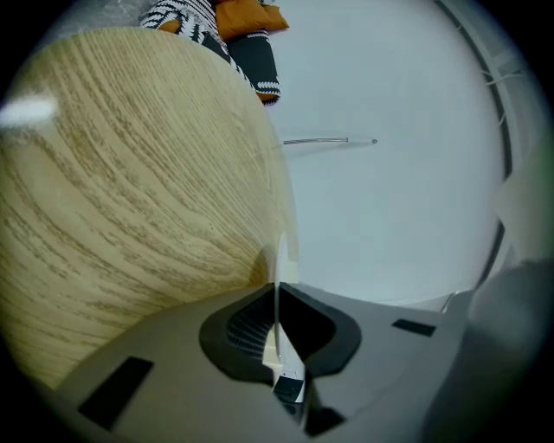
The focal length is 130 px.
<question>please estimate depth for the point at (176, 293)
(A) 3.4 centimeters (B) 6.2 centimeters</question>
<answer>B</answer>
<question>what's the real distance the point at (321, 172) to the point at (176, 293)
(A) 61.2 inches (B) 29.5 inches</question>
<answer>B</answer>
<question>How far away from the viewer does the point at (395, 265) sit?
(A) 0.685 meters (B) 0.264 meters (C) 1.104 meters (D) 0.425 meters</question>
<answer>A</answer>
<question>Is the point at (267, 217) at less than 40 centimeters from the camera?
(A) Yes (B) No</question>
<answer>A</answer>
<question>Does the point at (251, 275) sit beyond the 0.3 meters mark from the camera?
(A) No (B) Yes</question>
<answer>A</answer>
